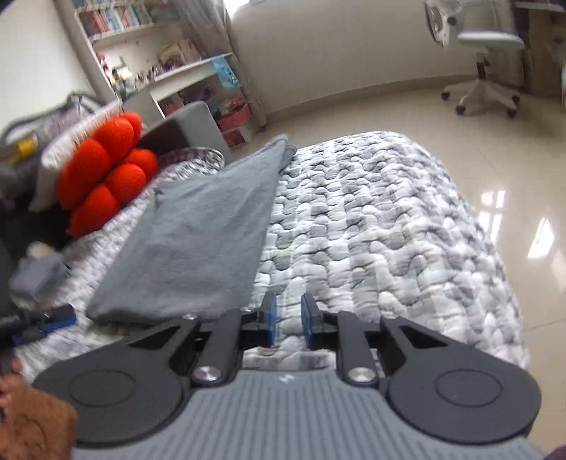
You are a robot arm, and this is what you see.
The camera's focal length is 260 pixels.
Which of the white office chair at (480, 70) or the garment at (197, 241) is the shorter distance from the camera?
The garment.

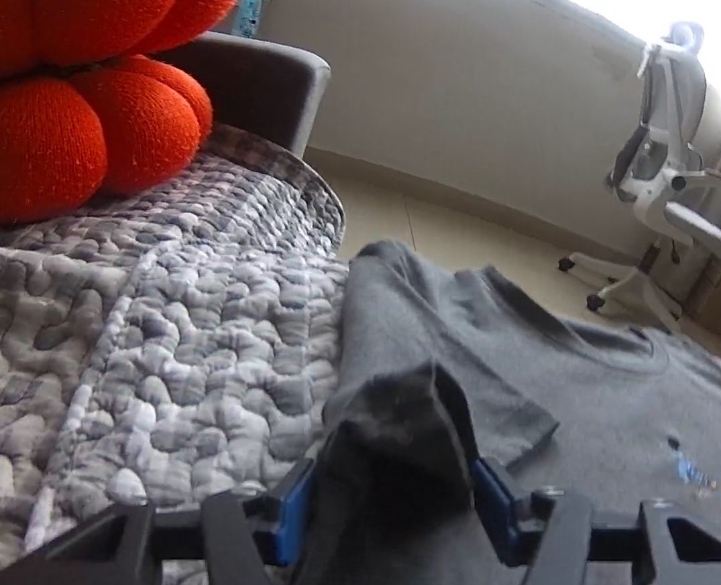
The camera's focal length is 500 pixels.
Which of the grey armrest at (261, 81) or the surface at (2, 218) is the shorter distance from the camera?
The surface at (2, 218).

